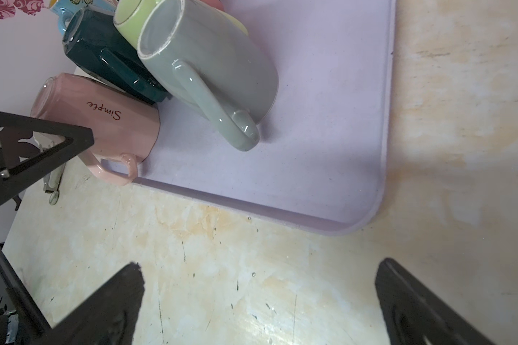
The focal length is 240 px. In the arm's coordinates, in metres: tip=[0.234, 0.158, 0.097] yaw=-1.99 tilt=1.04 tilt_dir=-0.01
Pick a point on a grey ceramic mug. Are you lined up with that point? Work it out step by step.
Grey ceramic mug: at (197, 53)
Where the gripper would land if lowered straight down: (335, 271)
Error right in the picture ≈ -0.049 m
Error up in the picture ≈ 0.126 m
Picture right, in the arm's axes = (cos(yaw), sin(yaw)) = (cos(-1.99), sin(-1.99)) = (-0.407, -0.913)
Picture up, in the arm's axes = (-sin(yaw), cos(yaw)) = (0.913, -0.407)
Move = error right · picture right + error up · picture up = -0.049 · (-0.407, -0.913) + 0.126 · (0.913, -0.407) = (0.135, -0.007) m
Goal = tip + move = (0.234, 0.158) + (0.135, -0.007) = (0.369, 0.151) m
Length of the move = √(0.135² + (-0.007)²) = 0.135 m
Lined up (within 0.02 m)? 0.135 ≥ 0.02, so no
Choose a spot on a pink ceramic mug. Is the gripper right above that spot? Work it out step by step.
Pink ceramic mug: at (77, 101)
Where the gripper would land if lowered straight down: (335, 271)
Error right in the picture ≈ -0.219 m
Error up in the picture ≈ 0.143 m
Picture right, in the arm's axes = (cos(yaw), sin(yaw)) = (cos(-1.99), sin(-1.99)) = (-0.407, -0.913)
Picture up, in the arm's axes = (-sin(yaw), cos(yaw)) = (0.913, -0.407)
Move = error right · picture right + error up · picture up = -0.219 · (-0.407, -0.913) + 0.143 · (0.913, -0.407) = (0.220, 0.142) m
Goal = tip + move = (0.234, 0.158) + (0.220, 0.142) = (0.454, 0.300) m
Length of the move = √(0.220² + 0.142²) = 0.262 m
Lined up (within 0.02 m)? 0.262 ≥ 0.02, so no
